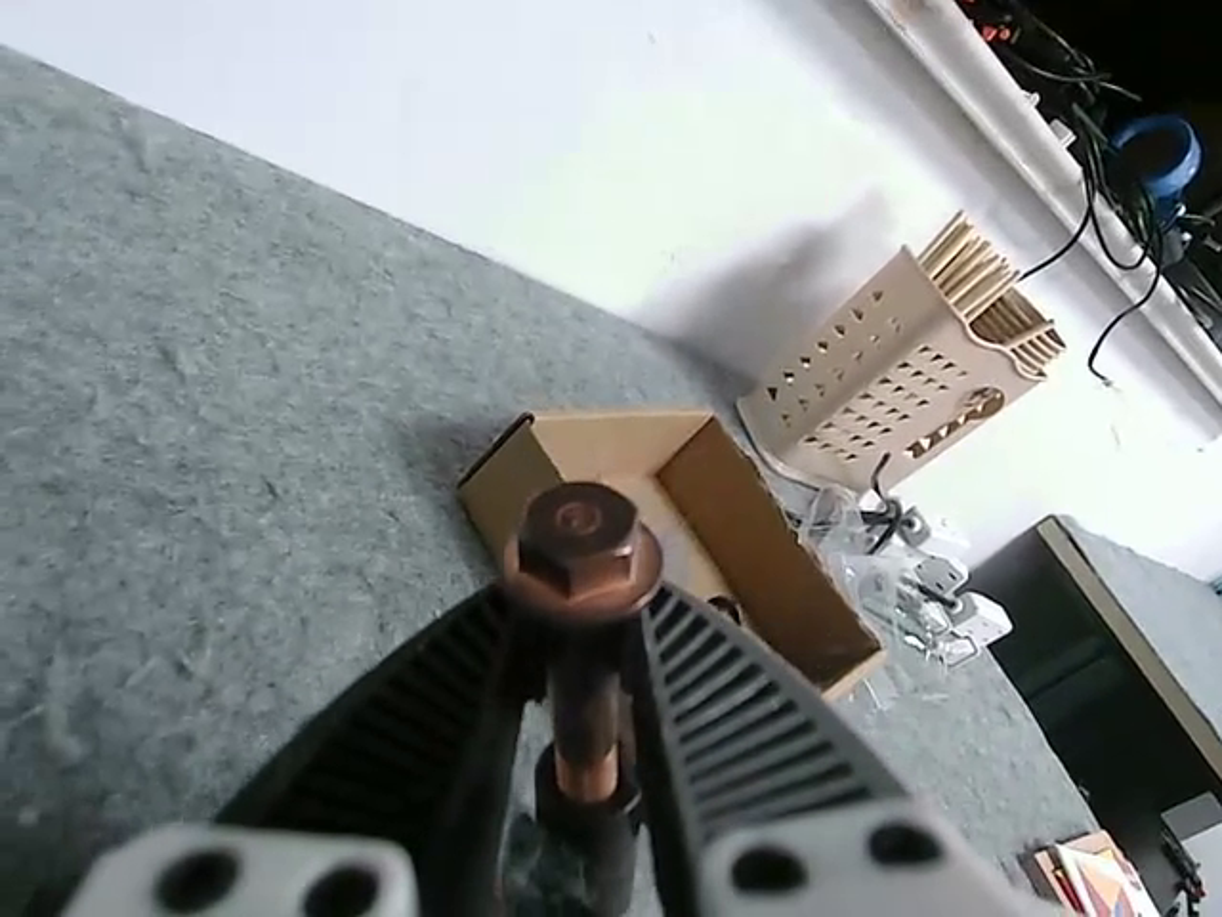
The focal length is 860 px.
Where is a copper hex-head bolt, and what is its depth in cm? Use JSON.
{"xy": [583, 562], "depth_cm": 11.2}
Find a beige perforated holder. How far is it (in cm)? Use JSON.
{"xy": [905, 371], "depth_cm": 54.2}
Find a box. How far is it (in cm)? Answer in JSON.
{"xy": [715, 516], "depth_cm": 45.0}
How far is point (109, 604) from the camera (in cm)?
22.9
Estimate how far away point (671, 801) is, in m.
0.084
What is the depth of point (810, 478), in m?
0.616
